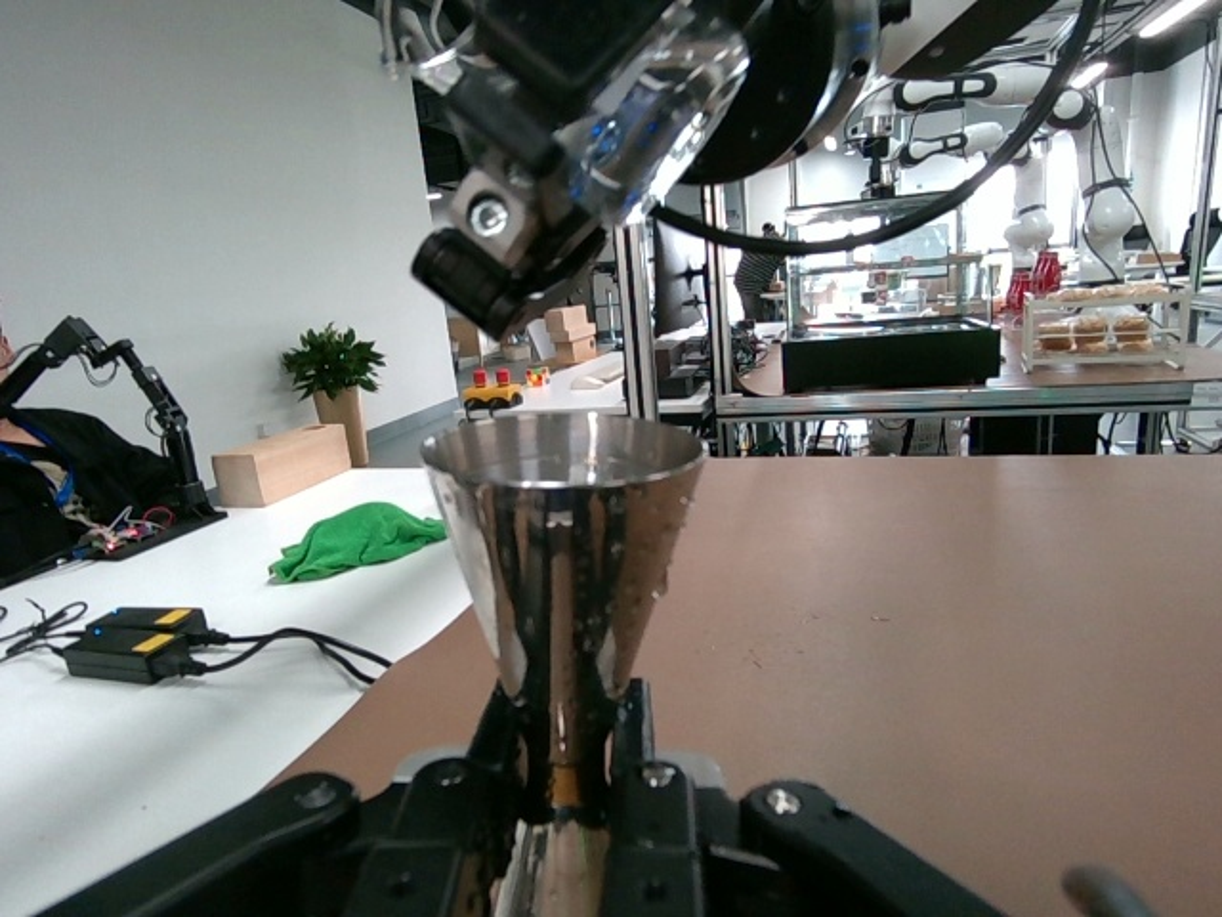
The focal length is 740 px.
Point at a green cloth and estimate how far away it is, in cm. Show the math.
Pixel: (371, 533)
Endpoints: (282, 557), (424, 519)
Size in the image = sqrt((424 - 282)^2 + (557 - 519)^2) = 147 px
True size: about 18.1 cm
Distance = focal length * true size / size in the image = 740 * 18.1 / 147 = 91.1 cm
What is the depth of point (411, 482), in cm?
129.1
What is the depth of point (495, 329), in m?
0.21
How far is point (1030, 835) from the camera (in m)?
0.40
